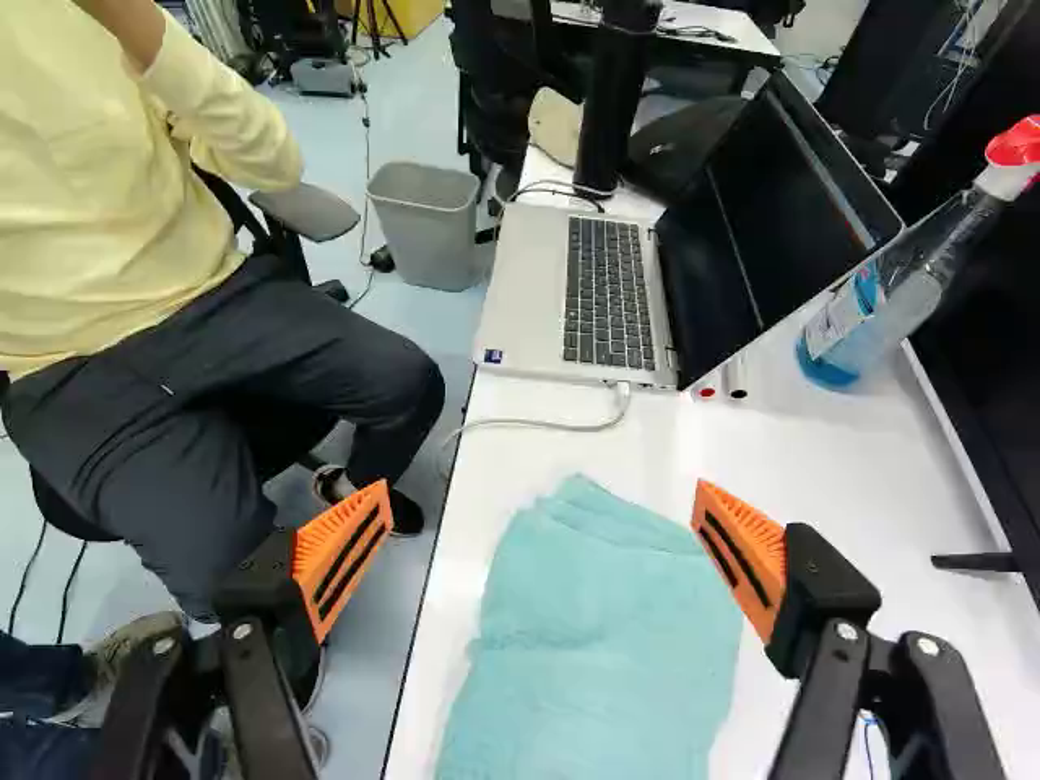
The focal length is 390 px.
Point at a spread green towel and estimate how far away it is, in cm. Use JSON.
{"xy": [595, 652], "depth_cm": 26.1}
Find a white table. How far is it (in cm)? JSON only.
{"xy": [811, 504], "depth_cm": 37.0}
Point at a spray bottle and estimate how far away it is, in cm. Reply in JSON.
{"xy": [871, 317], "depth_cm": 37.8}
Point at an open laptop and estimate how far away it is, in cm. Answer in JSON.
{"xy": [611, 291], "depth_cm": 48.9}
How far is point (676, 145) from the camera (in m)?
0.617
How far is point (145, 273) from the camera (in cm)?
51.8
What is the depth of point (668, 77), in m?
1.452
